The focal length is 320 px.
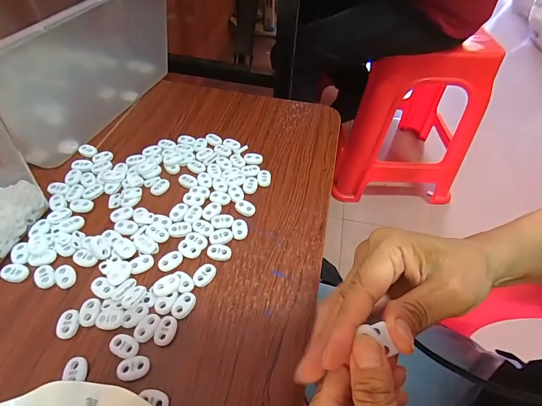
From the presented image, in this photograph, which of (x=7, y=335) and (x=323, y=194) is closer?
(x=7, y=335)

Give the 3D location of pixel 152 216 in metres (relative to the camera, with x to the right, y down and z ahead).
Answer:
(-0.119, 0.014, 0.323)

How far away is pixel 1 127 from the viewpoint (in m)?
0.39

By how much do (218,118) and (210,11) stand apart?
52.03 inches

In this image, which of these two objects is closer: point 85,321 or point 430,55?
point 85,321

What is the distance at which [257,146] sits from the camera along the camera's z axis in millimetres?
413

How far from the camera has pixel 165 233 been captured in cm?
31.4

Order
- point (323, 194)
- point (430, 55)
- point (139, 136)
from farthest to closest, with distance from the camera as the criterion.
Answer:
point (430, 55) → point (139, 136) → point (323, 194)

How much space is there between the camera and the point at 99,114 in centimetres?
43.7

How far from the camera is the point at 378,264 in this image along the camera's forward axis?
7.68 inches

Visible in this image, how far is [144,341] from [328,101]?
0.96 m

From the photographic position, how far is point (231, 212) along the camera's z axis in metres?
0.34

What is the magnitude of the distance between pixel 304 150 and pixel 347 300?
9.96 inches

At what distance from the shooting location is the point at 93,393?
214 millimetres

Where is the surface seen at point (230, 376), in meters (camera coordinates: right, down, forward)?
(-0.030, 0.130, 0.242)

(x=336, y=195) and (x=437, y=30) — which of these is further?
(x=336, y=195)

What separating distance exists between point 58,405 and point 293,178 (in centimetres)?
28.2

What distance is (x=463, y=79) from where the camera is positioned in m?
0.78

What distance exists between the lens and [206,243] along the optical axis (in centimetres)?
31.0

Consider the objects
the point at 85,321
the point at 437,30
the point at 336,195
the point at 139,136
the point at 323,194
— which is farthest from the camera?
the point at 336,195

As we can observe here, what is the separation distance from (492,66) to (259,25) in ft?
4.09

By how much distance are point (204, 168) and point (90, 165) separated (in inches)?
5.11

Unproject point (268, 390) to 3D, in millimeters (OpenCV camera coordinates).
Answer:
(-2, 138, 238)
